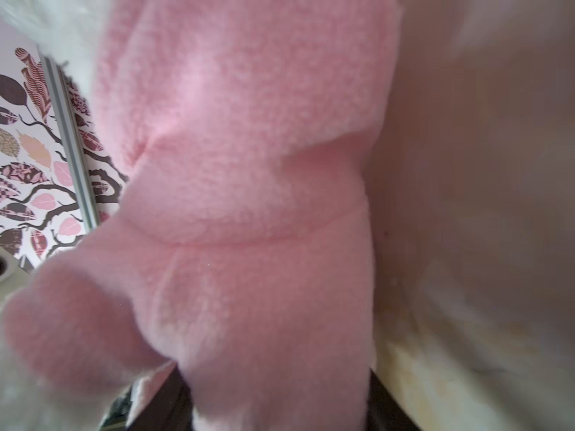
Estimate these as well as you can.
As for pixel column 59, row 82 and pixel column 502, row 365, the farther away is pixel column 59, row 82.
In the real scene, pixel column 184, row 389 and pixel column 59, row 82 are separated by 78.8 centimeters, point to point.
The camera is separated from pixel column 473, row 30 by 6.7 centimeters.
